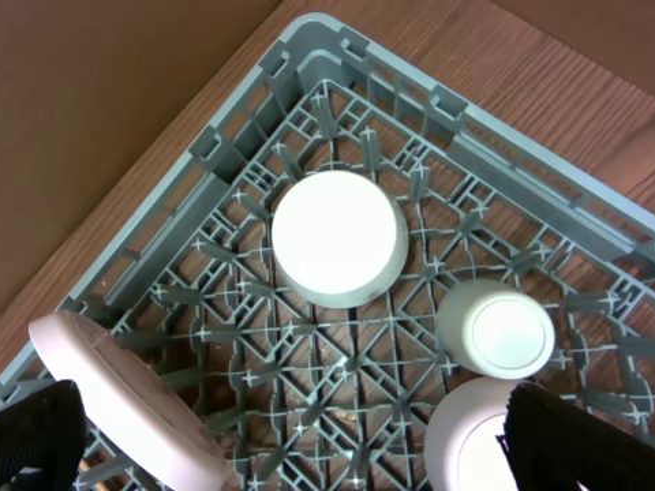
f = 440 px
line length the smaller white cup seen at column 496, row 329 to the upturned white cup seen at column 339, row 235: 13.0 centimeters
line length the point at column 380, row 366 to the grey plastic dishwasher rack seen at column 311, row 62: 29.3 centimeters
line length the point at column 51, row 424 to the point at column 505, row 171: 36.7 centimeters
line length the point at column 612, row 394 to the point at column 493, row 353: 11.9 centimeters
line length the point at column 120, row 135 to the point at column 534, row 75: 42.2 centimeters
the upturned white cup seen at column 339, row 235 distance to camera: 35.0 centimeters
